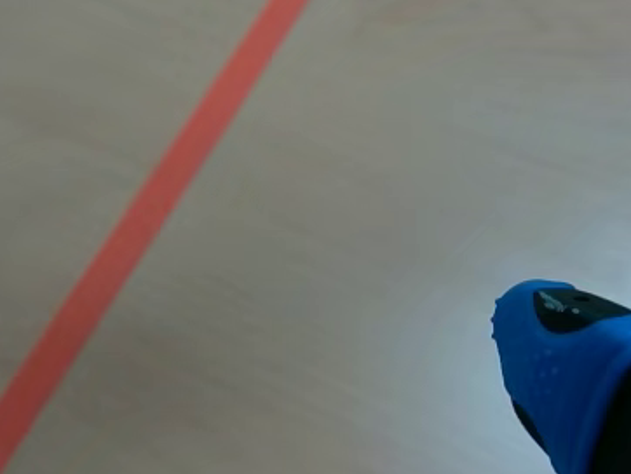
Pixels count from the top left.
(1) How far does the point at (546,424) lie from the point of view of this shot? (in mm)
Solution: 100
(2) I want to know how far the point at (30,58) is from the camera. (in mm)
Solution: 375
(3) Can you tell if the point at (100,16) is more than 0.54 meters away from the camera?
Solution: no
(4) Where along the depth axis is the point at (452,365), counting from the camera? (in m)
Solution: 0.269
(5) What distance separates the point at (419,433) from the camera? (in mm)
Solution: 257
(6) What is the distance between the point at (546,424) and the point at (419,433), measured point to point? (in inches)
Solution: 6.5
